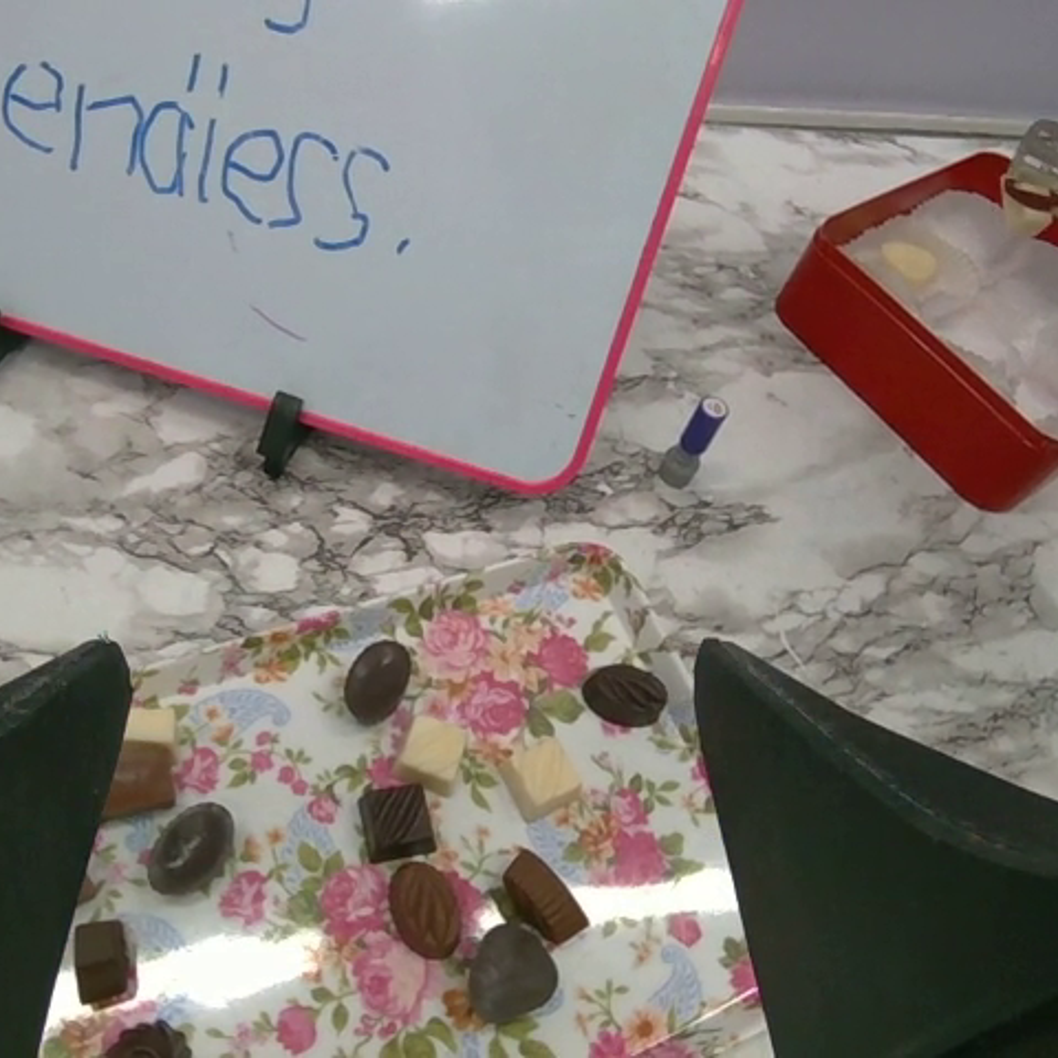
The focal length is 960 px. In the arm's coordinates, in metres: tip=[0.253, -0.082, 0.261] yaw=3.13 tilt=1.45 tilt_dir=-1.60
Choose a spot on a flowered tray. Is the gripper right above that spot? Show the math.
Flowered tray: pixel (278, 970)
Going straight down, the gripper lands at: (338, 953)
Gap right in the picture ≈ -0.021 m
Gap up in the picture ≈ -0.006 m
Picture right, in the arm's axes = (cos(yaw), sin(yaw)) = (cos(3.13), sin(3.13)) = (-1.000, 0.012)
Picture up, in the arm's axes = (-sin(yaw), cos(yaw)) = (-0.012, -1.000)
Move = gap right · picture right + gap up · picture up = -0.021 · (-1.000, 0.012) + (-0.006) · (-0.012, -1.000) = (0.021, 0.006) m
New position = tip + move = (0.253, -0.082) + (0.021, 0.006) = (0.274, -0.076) m
Distance to move = √(0.021² + 0.006²) = 0.022 m
Lined up (within 0.02 m)? 0.022 ≥ 0.02, so no
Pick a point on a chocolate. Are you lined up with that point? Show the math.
Chocolate: pixel (195, 838)
Going straight down, the gripper lands at: (338, 953)
Gap right in the picture ≈ -0.054 m
Gap up in the picture ≈ 0.035 m
Picture right, in the arm's axes = (cos(yaw), sin(yaw)) = (cos(3.13), sin(3.13)) = (-1.000, 0.012)
Picture up, in the arm's axes = (-sin(yaw), cos(yaw)) = (-0.012, -1.000)
Move = gap right · picture right + gap up · picture up = -0.054 · (-1.000, 0.012) + 0.035 · (-0.012, -1.000) = (0.054, -0.036) m
New position = tip + move = (0.253, -0.082) + (0.054, -0.036) = (0.307, -0.118) m
Distance to move = √(0.054² + (-0.036)²) = 0.065 m
Lined up (within 0.02 m)? 0.065 ≥ 0.02, so no
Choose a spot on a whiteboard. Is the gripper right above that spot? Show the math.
Whiteboard: pixel (318, 199)
Going straight down, the gripper lands at: (338, 953)
Gap right in the picture ≈ -0.030 m
Gap up in the picture ≈ 0.294 m
Picture right, in the arm's axes = (cos(yaw), sin(yaw)) = (cos(3.13), sin(3.13)) = (-1.000, 0.012)
Picture up, in the arm's axes = (-sin(yaw), cos(yaw)) = (-0.012, -1.000)
Move = gap right · picture right + gap up · picture up = -0.030 · (-1.000, 0.012) + 0.294 · (-0.012, -1.000) = (0.026, -0.294) m
New position = tip + move = (0.253, -0.082) + (0.026, -0.294) = (0.279, -0.376) m
Distance to move = √(0.026² + (-0.294)²) = 0.295 m
Lined up (within 0.02 m)? 0.295 ≥ 0.02, so no
